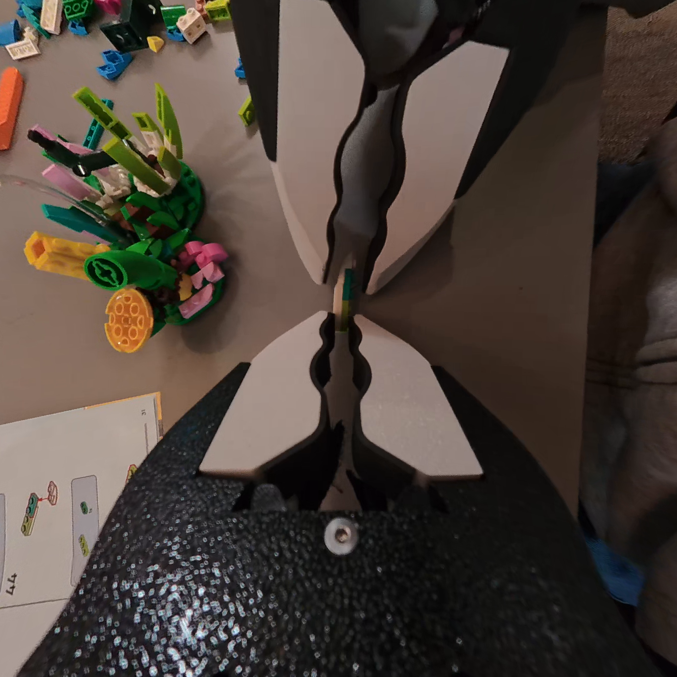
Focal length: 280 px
[INFO] the spot at pixel (x=93, y=330) z-depth (cm): 17.9
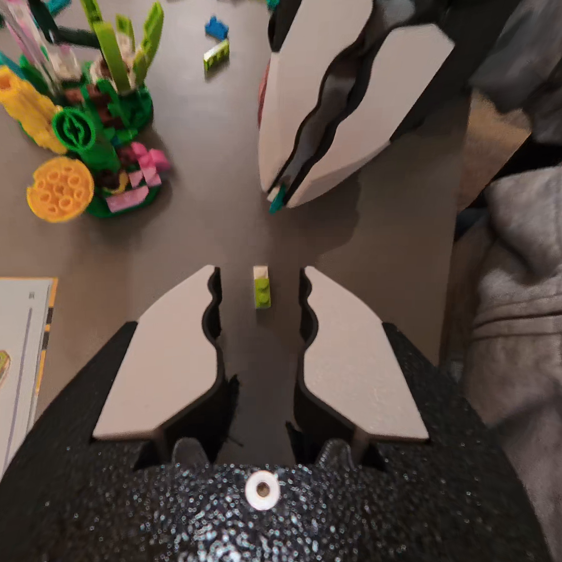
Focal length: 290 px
[INFO] the spot at pixel (x=364, y=295) z-depth (cm): 17.6
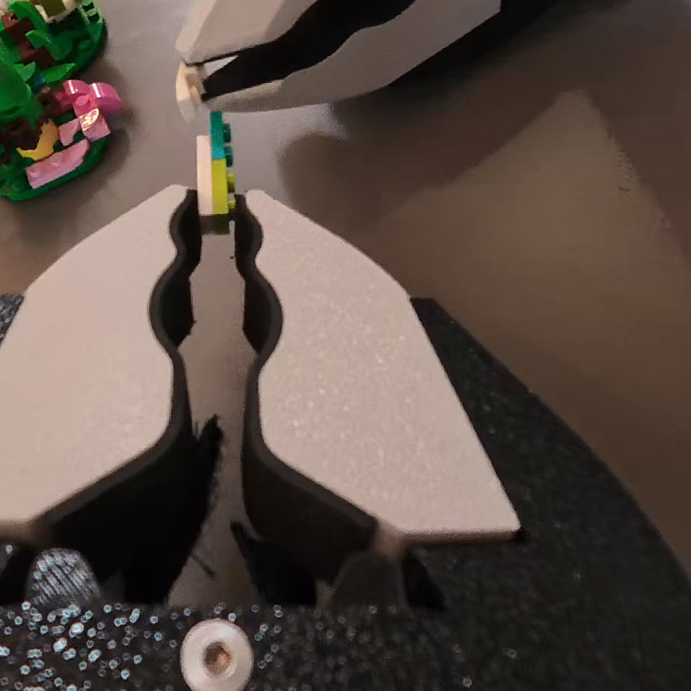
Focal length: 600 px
[INFO] the spot at pixel (x=475, y=460) z-depth (cm): 7.9
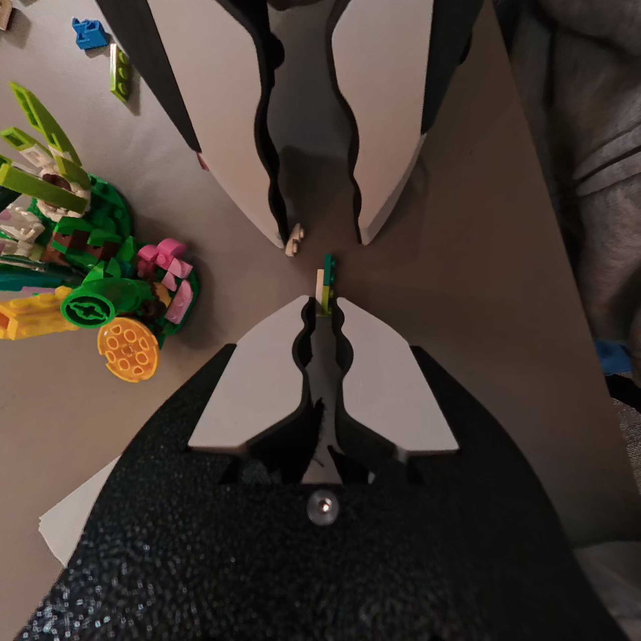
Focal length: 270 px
[INFO] the spot at pixel (x=298, y=280) z-depth (cm): 14.9
